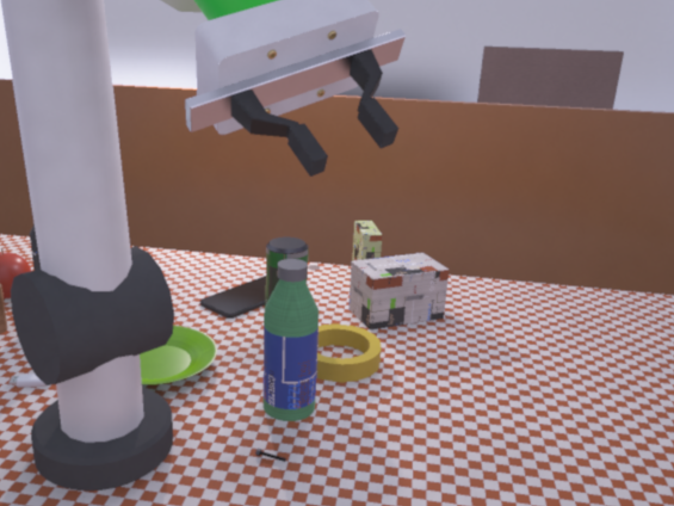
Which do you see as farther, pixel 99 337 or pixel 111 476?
pixel 111 476

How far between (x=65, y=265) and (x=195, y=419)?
0.239 m

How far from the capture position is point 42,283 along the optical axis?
521 mm

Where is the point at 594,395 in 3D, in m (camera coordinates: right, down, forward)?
(0.296, 0.165, 0.772)

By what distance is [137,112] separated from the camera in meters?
1.376

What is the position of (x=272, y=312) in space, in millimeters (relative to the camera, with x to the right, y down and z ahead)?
(-65, 60, 656)

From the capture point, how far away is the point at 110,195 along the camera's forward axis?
531mm

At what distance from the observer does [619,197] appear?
1.314 meters

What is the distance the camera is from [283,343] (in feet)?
2.158

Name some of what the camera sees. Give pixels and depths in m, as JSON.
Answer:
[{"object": "box", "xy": [397, 290], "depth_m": 0.893}, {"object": "phone", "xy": [237, 298], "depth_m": 0.952}]

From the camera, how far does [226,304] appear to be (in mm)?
931

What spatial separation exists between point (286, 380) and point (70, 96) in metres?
0.344

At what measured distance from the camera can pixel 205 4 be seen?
348mm

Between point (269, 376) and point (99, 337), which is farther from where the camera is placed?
point (269, 376)

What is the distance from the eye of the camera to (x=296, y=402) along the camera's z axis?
2.240 ft

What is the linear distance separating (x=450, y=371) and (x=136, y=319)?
0.407 meters

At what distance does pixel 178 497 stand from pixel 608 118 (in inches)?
41.80
